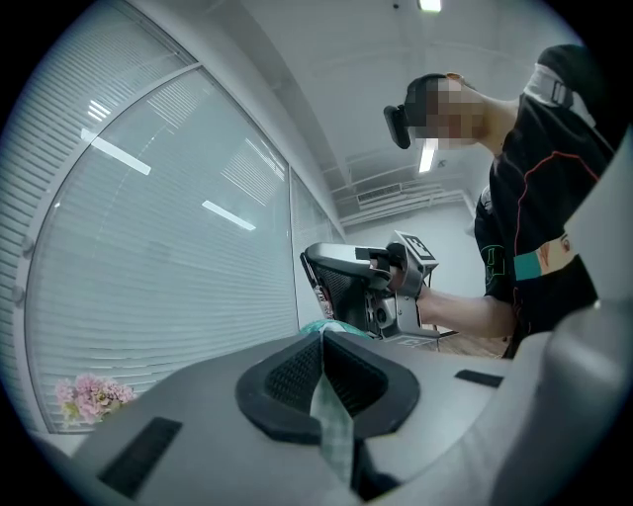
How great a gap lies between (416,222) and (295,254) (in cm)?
308.2

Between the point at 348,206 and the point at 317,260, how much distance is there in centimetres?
336.6

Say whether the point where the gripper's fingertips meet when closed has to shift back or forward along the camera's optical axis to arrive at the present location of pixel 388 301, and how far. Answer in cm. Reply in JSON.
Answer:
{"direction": "forward", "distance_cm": 4.7}

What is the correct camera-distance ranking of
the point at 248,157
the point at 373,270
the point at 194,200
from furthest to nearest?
the point at 248,157 > the point at 194,200 > the point at 373,270

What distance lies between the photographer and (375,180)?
111.23 inches

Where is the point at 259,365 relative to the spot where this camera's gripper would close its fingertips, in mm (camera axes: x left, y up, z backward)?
(37, -3, 47)

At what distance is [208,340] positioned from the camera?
1.270 ft

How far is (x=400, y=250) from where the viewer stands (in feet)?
0.603

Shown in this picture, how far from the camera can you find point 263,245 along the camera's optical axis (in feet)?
2.554

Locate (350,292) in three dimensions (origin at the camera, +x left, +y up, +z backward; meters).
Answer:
(-0.043, -0.050, -0.192)

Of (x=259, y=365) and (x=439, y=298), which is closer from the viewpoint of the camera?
(x=259, y=365)

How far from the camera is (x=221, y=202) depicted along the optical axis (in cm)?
56.3

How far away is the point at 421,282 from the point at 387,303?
5.3 centimetres

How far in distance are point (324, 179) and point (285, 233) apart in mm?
2173

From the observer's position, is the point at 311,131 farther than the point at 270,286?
Yes

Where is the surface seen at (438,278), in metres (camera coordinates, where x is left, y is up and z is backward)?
(-2.402, -0.472, -2.487)

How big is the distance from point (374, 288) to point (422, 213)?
3.694 meters

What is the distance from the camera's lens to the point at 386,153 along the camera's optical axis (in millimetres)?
2292

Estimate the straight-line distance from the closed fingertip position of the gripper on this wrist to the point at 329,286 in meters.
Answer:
0.081

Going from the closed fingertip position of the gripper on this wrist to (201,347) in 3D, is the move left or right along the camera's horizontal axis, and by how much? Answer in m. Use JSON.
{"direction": "left", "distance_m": 0.378}

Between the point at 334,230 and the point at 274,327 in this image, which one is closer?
the point at 274,327

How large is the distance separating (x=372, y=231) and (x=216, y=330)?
3327 mm

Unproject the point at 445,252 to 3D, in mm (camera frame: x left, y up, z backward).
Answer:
(-2638, 43, -2542)

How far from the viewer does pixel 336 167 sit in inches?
99.93

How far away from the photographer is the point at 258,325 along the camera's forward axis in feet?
2.005

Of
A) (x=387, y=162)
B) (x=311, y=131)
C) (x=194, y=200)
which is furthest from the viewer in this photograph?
(x=387, y=162)

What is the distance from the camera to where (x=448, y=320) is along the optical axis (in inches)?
6.23
